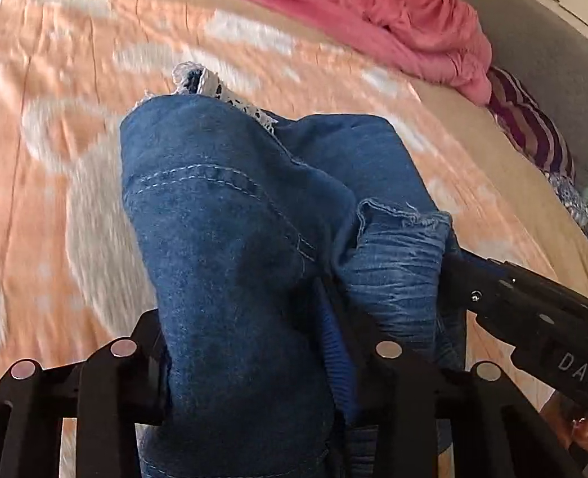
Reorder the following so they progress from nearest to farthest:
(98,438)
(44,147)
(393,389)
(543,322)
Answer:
(98,438)
(393,389)
(543,322)
(44,147)

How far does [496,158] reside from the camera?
0.726 metres

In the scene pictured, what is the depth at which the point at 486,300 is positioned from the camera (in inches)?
4.65

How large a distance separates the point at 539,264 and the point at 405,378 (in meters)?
0.585

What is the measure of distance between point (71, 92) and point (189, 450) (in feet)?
1.016

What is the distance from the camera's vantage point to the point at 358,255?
11.7cm

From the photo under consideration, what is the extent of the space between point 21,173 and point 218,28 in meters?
0.375

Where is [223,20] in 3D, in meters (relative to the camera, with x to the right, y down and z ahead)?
(-0.101, -0.327, 0.437)

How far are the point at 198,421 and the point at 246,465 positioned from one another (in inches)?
0.81

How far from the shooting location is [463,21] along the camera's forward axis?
805mm

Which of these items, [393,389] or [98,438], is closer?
[98,438]

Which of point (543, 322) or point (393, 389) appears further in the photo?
point (543, 322)

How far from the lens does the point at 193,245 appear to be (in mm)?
91

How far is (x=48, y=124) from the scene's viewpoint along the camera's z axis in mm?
214

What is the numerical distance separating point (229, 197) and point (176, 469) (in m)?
0.079

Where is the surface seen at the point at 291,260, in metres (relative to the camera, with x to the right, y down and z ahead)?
(-0.001, 0.007, 0.109)

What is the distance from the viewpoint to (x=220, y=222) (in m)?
0.096

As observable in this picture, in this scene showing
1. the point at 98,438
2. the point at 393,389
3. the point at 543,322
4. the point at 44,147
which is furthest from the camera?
the point at 44,147

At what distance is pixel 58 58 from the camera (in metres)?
0.260

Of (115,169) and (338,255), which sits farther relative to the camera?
(115,169)

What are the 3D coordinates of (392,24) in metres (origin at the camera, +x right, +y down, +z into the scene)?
(0.260, -0.518, 0.712)

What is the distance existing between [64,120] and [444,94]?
944 millimetres

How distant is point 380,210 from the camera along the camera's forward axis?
12.5cm
